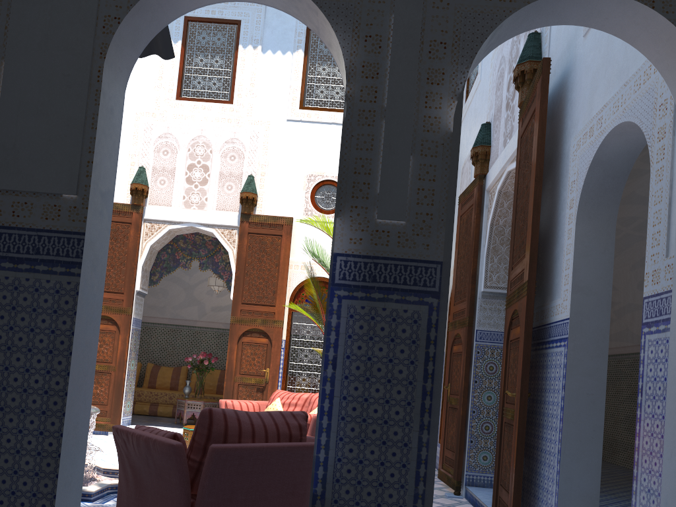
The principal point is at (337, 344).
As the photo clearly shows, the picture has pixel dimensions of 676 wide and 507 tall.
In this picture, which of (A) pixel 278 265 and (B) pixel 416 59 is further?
(A) pixel 278 265

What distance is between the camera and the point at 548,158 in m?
3.10

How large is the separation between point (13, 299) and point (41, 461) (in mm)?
472

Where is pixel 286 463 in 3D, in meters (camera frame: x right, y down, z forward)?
(-0.22, 0.50, 2.43)

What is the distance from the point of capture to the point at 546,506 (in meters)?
2.66

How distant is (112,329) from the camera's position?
6.26 meters

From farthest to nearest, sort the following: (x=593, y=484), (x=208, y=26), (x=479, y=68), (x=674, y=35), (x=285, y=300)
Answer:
(x=208, y=26) → (x=285, y=300) → (x=479, y=68) → (x=593, y=484) → (x=674, y=35)

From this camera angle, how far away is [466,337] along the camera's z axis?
14.8ft

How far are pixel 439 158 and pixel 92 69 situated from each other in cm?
105

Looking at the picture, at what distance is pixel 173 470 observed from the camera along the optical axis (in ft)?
7.29

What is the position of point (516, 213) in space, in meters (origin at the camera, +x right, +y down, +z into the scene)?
(1.03, -0.75, 3.32)

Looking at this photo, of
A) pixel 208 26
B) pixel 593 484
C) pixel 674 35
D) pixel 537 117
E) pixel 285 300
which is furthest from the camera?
pixel 208 26

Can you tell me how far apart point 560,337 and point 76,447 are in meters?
2.08

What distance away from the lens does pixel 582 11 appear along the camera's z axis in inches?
63.5

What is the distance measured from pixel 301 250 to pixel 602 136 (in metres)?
4.23

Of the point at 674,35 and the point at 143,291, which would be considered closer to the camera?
the point at 674,35

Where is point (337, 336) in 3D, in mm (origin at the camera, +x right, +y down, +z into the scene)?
(-1, -24, 1639)

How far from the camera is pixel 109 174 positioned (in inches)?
64.2

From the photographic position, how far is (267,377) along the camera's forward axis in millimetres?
6206

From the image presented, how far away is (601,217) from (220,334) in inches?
264

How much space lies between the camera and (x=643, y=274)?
6.61 metres

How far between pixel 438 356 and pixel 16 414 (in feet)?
3.94

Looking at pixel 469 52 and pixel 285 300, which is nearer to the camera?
pixel 469 52
